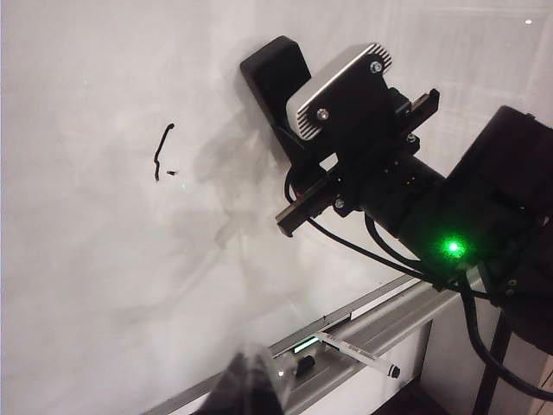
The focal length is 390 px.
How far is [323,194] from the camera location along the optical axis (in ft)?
1.037

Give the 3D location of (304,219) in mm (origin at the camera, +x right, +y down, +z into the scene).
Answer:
(17, 9, 321)

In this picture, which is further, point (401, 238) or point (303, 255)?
point (303, 255)

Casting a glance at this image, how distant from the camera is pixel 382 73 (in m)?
0.251

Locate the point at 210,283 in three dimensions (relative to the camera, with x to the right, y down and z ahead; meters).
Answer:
(-0.076, 0.077, 0.404)

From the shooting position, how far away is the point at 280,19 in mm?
349

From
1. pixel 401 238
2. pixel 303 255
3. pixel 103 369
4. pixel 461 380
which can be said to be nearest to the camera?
pixel 401 238

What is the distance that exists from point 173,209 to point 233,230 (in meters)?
0.073

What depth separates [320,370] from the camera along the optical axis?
52.8cm

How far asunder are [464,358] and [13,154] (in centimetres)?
159.7

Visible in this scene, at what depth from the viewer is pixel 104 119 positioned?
11.29 inches

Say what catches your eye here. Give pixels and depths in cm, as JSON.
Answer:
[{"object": "stroke", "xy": [158, 150], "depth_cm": 32.1}, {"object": "whiteboard", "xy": [104, 286], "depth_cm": 33.1}]

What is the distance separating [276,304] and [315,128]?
0.943 ft

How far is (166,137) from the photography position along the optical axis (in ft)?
1.053

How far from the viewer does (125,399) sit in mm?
384

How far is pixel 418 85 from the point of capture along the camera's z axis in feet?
1.671

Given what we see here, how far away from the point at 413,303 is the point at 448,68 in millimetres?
374

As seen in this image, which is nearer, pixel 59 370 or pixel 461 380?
pixel 59 370
